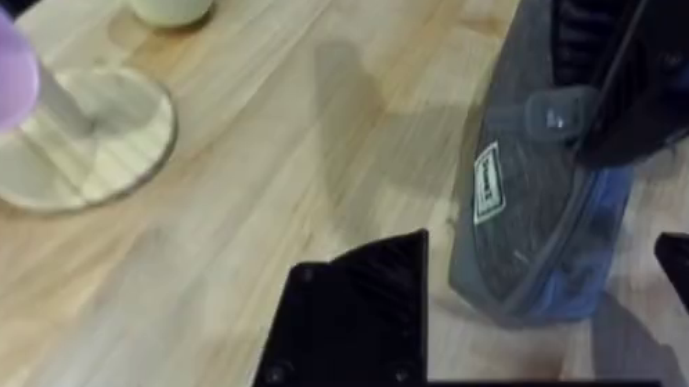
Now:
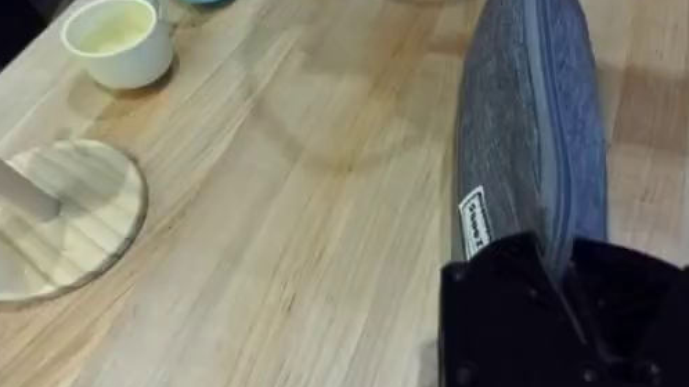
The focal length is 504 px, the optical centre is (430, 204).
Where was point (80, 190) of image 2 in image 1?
[114, 114]
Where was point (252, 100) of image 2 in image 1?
[286, 50]
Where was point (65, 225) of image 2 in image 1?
[97, 145]
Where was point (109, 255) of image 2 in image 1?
[137, 177]
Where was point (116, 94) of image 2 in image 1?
[154, 31]
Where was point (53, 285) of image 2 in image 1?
[81, 198]
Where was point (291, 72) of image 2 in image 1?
[324, 29]
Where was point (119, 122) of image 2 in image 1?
[155, 57]
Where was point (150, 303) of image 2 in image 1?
[173, 226]
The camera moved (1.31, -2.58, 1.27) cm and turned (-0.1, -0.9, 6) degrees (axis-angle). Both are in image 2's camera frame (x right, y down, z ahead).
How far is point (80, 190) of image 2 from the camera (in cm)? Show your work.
Same point in image 1: (114, 114)
Lens distortion: small
Without the rotation = (114, 114) rotated by (0.1, 0.9, -6) degrees = (117, 147)
Parallax in y = 147 − 190 = -43 px
Pixels from centre = 147 − 204 = -57 px
Depth = (focal length × move down − pixels from centre × move ahead) ÷ parallax = (504 × (-2.58) − (-57) × 1.27) ÷ (-43) = (-1300.32 − (-72.39)) ÷ (-43) = -1227.93 ÷ (-43) = 28.6 cm
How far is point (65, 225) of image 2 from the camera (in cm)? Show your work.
Same point in image 1: (97, 145)
Lens distortion: small
Without the rotation = (97, 145) rotated by (0.1, 0.9, -6) degrees = (104, 179)
Parallax in y = 179 − 225 = -46 px
Pixels from centre = 179 − 204 = -25 px
Depth = (focal length × move down − pixels from centre × move ahead) ÷ parallax = (504 × (-2.58) − (-25) × 1.27) ÷ (-46) = (-1300.32 − (-31.75)) ÷ (-46) = -1268.57 ÷ (-46) = 27.6 cm
